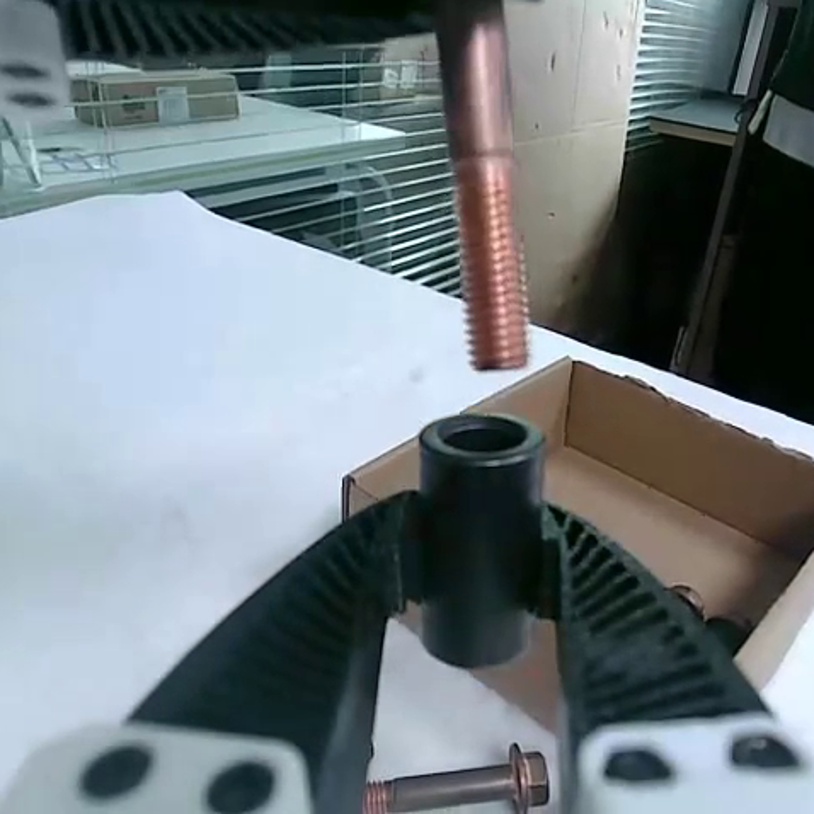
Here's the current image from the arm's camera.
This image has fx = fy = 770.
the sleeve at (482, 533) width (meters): 0.02
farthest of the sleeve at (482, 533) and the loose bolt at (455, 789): loose bolt
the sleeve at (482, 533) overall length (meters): 0.04
